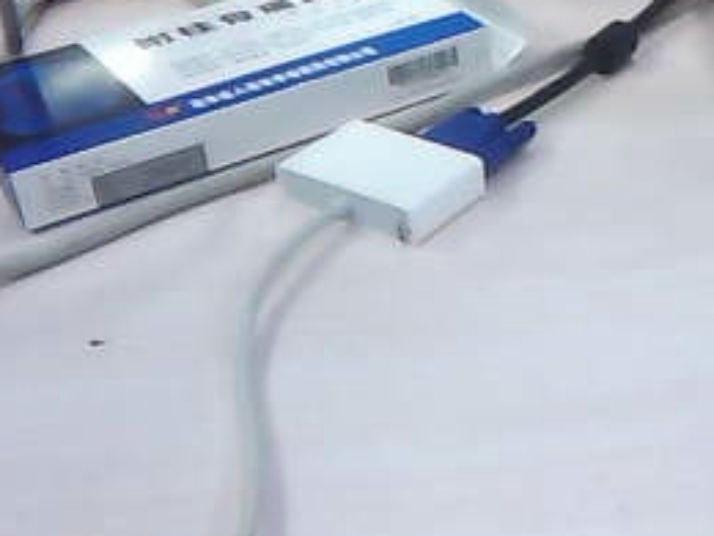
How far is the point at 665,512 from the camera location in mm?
294

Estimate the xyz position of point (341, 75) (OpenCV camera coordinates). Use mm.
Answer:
(-5, -71, 468)

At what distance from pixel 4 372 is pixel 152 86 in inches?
5.33

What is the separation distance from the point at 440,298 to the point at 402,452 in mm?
68

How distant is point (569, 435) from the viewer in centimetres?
32.2

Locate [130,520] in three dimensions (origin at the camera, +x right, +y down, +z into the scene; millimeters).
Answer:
(-55, 62, 320)

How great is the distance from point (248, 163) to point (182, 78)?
0.156 feet

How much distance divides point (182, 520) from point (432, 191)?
14.3cm

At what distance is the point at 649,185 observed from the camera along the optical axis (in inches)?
16.53

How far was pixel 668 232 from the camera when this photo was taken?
0.394m

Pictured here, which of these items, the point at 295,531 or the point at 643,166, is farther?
the point at 643,166

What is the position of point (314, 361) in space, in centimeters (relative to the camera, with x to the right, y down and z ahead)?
(-1.2, 2.7, 36.4)

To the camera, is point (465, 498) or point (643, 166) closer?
point (465, 498)

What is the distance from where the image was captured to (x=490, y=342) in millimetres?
360

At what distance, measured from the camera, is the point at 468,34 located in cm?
48.8

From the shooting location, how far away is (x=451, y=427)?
0.331 m

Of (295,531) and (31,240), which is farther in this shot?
(31,240)

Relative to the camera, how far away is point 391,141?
0.436 meters

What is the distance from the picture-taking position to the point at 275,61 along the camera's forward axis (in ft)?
1.573

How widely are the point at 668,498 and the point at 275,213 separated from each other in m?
0.187

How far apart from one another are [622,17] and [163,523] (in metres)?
0.323
